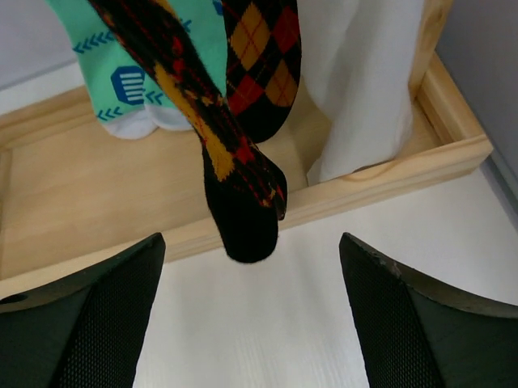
Which direction, left or right, aligns the end effector with the teal socks seen at (137, 81)?
A) right
B) left
Answer:
B)
Which direction, left or right, aligns the end effector with the white cloth seen at (364, 81)?
A) left
B) right
Answer:
B)
Report the distance the teal socks seen at (137, 81) lies ahead of the fingertips along the gripper's heading.
A) 25 cm
B) 16 cm
Answer:
A)
Along the tool's pointing axis, how far past the tip is the white cloth seen at (364, 81)?
A) 7 cm
B) 3 cm
C) 14 cm
D) 30 cm
Answer:
A)
